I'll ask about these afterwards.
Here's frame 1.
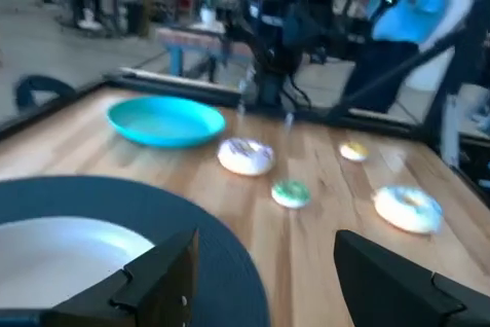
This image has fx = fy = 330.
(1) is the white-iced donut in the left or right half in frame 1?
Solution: right
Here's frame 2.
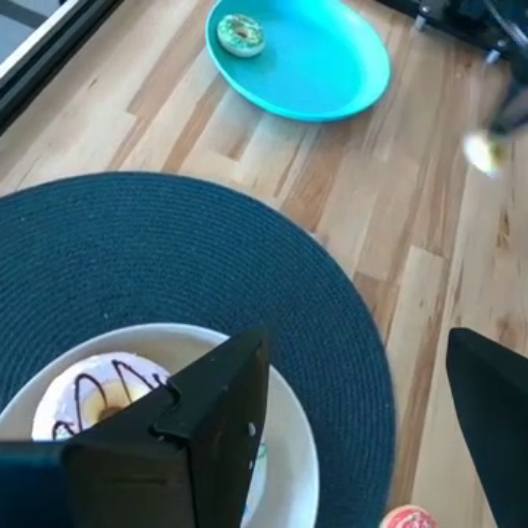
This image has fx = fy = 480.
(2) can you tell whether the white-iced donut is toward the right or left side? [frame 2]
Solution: left
